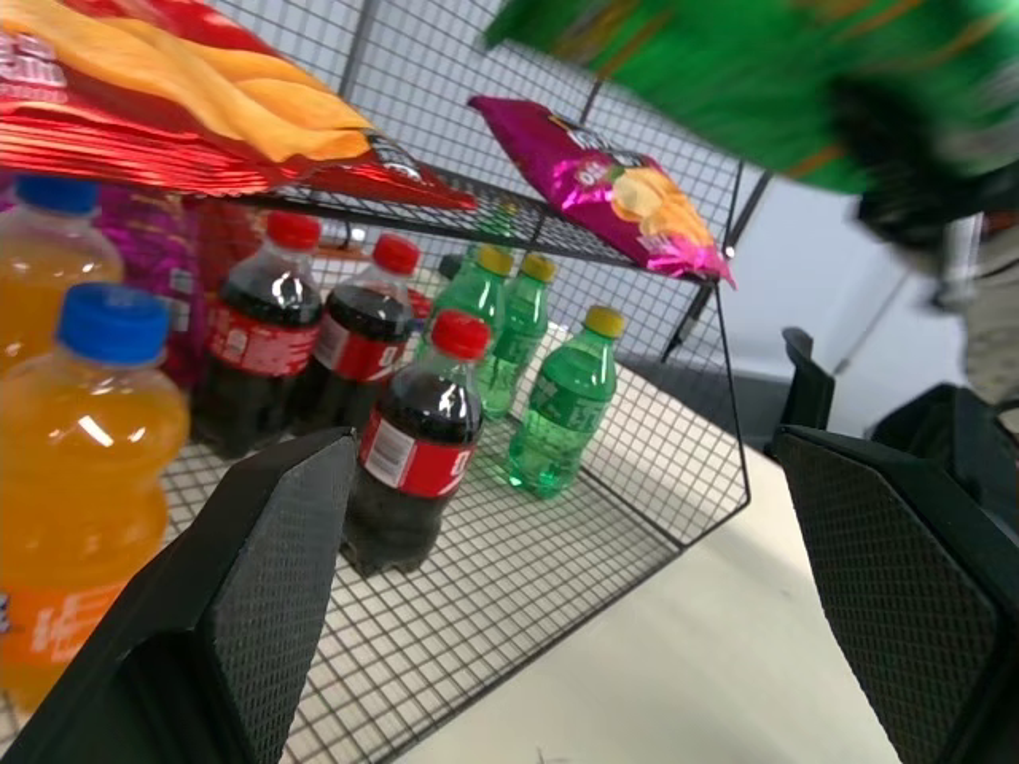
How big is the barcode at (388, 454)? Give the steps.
Actual span ≈ 2.2 cm
Endpoints: (371, 447), (408, 462)
Span in the image = √((408 − 371)² + (462 − 447)²) = 40 px
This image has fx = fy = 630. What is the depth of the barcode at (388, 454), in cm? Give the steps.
Distance from the camera = focal length × actual span / span in the image = 630 × 2.2 / 40 = 34.6 cm
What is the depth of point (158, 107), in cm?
13.6
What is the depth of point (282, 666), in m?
0.071
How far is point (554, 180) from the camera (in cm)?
40.5
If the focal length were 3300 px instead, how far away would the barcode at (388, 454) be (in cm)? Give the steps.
Distance from the camera = focal length × actual span / span in the image = 3300 × 2.2 / 40 = 181.5 cm
